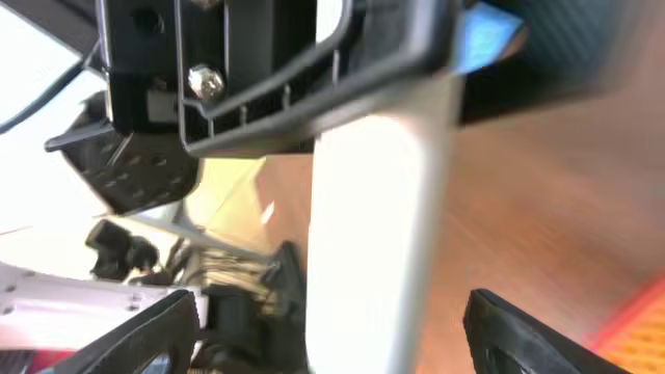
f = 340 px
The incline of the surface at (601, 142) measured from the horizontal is 0°.
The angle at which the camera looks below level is 30°.
